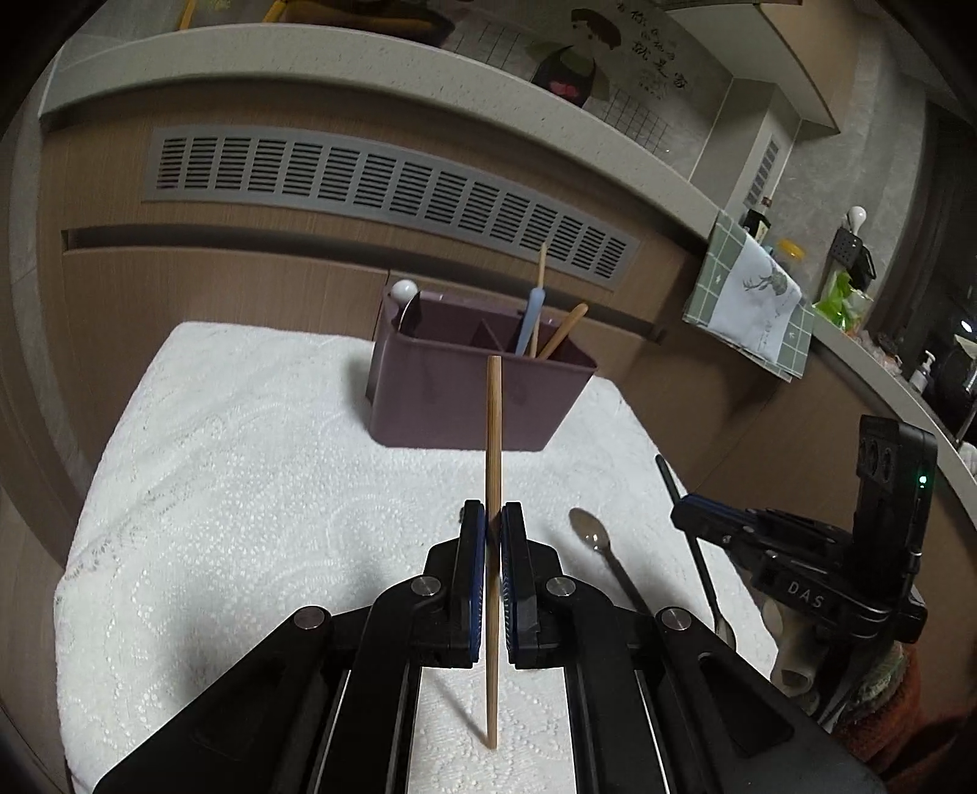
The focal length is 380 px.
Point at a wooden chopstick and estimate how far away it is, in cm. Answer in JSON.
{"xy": [578, 313], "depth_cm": 36.3}
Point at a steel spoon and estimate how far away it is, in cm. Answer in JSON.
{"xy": [588, 528], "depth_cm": 31.8}
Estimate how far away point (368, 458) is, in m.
0.289
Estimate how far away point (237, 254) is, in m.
0.300
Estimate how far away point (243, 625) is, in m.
0.152
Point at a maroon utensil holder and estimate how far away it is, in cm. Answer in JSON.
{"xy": [425, 387], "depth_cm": 27.8}
